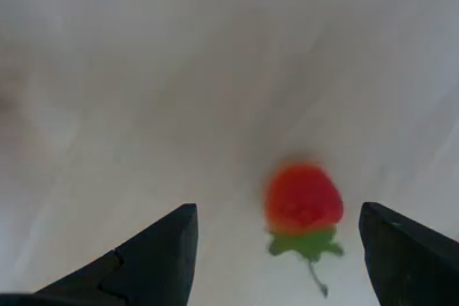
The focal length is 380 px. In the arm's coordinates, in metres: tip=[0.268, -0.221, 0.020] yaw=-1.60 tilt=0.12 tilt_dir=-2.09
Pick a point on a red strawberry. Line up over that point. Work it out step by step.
Red strawberry: pixel (302, 199)
Spot straight below the gripper: (256, 179)
Error right in the picture ≈ 0.016 m
Error up in the picture ≈ -0.006 m
Picture right, in the arm's axes = (cos(yaw), sin(yaw)) = (cos(-1.60), sin(-1.60)) = (-0.029, -1.000)
Picture up, in the arm's axes = (-sin(yaw), cos(yaw)) = (1.000, -0.029)
Move = error right · picture right + error up · picture up = 0.016 · (-0.029, -1.000) + (-0.006) · (1.000, -0.029) = (-0.006, -0.016) m
New position = tip + move = (0.268, -0.221) + (-0.006, -0.016) = (0.262, -0.237) m
Distance to move = √((-0.006)² + (-0.016)²) = 0.017 m
Already lined up (within 0.02 m)? 0.017 < 0.02, so yes
